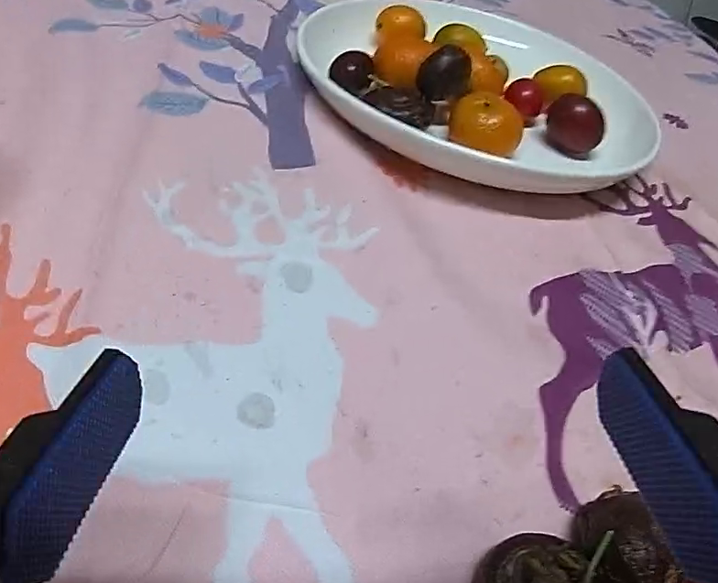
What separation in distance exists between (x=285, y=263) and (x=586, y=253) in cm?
15.7

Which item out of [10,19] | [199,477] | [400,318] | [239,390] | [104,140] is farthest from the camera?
[10,19]

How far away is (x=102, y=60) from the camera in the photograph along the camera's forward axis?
32.2 centimetres

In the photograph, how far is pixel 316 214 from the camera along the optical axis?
0.264m

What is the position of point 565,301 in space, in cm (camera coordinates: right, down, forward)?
(9.6, 0.7, 25.3)

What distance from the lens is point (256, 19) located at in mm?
403

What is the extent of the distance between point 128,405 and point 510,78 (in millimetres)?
388

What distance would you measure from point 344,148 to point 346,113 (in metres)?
0.020

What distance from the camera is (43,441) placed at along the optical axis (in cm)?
7.9

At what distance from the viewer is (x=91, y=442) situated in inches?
3.61

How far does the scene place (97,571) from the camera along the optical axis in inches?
5.51

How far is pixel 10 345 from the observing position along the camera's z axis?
182 mm

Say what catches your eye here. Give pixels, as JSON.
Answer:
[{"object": "white plate", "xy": [613, 159]}]

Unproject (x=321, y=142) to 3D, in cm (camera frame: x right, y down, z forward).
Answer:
(-2.1, -8.2, 30.2)

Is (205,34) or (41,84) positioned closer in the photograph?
(41,84)

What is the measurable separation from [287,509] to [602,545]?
9.8 cm

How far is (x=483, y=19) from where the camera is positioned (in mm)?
436

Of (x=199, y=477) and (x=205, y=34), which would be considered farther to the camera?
(x=205, y=34)
